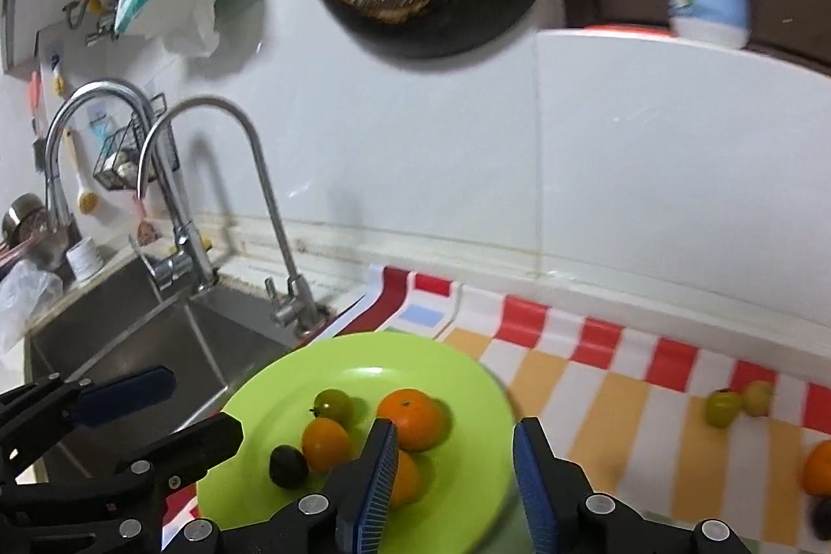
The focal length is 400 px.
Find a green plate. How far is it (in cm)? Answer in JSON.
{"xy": [469, 477], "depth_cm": 22.2}
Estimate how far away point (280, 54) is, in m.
0.34
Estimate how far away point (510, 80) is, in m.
0.26
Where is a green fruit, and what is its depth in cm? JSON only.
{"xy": [333, 404], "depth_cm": 26.3}
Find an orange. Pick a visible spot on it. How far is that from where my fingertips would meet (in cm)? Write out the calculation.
Where the fingertips would meet: at (459, 432), depth ≈ 12.9 cm
Orange: at (419, 419), depth ≈ 23.9 cm
Ahead = object depth − fingertip depth = 23.9 − 12.9 = 11.0 cm
Right of the fingertips ≈ -2.4 cm
Down from the fingertips ≈ 2.3 cm
Total distance = √(ahead² + right² + down²) = √(11.0² + (-2.4)² + 2.3²) = 11.5 cm
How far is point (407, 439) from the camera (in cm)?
23.8
